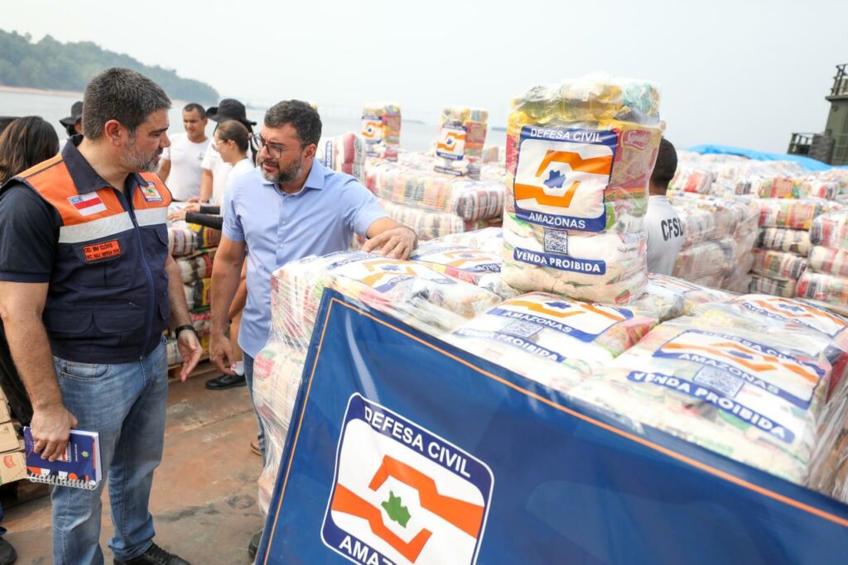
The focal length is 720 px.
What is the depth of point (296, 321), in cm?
181.1
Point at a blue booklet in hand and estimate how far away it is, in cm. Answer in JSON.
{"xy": [68, 462], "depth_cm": 188.6}
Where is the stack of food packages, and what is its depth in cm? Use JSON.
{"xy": [580, 188], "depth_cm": 156.8}
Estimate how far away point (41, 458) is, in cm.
186.3
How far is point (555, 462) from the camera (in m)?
1.26
